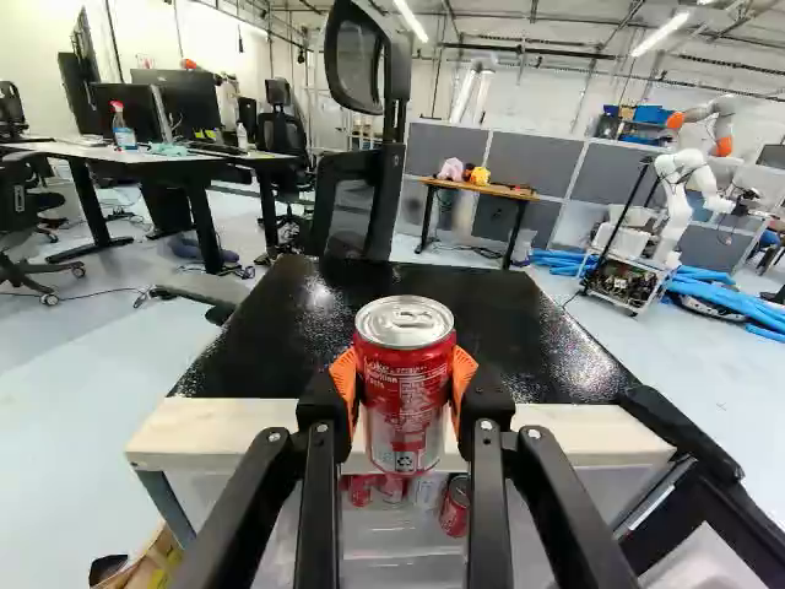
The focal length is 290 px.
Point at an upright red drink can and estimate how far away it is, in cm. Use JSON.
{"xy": [407, 369], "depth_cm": 14.5}
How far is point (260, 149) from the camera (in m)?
2.439
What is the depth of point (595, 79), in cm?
540.7
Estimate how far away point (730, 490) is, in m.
0.218
